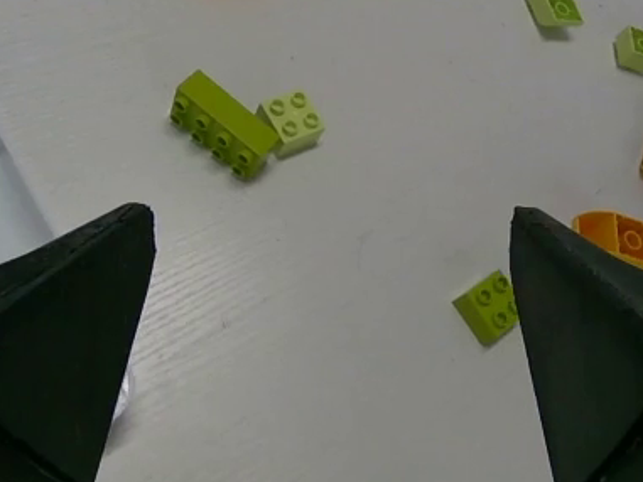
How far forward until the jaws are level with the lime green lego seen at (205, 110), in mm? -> 174 millimetres
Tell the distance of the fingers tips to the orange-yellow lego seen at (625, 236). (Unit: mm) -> 346 millimetres
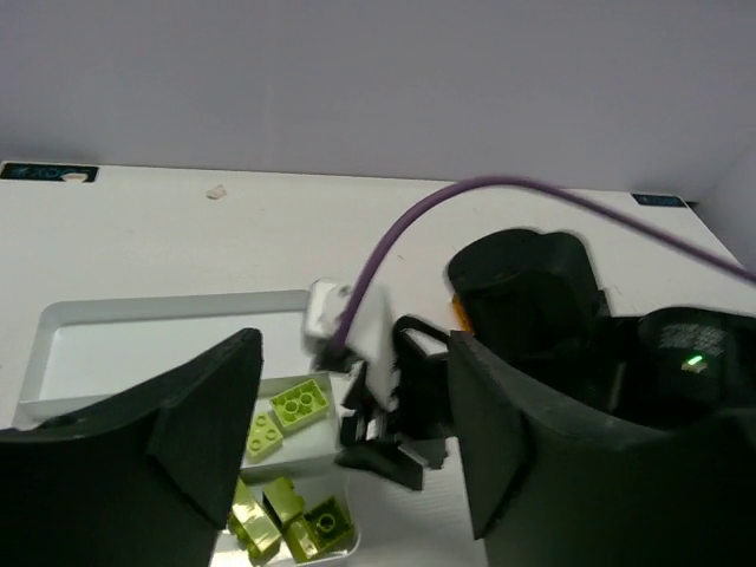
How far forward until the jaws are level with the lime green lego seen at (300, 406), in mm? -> 108 millimetres
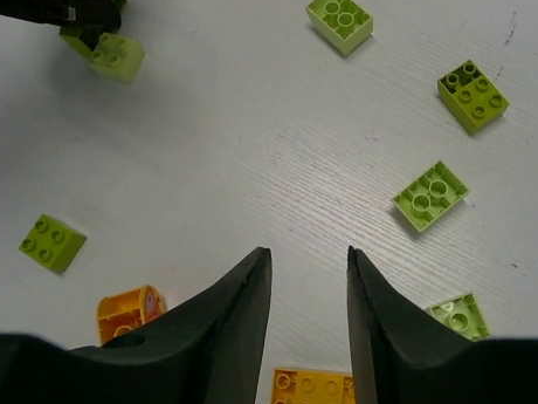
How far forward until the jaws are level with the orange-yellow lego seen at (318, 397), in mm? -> 12 millimetres
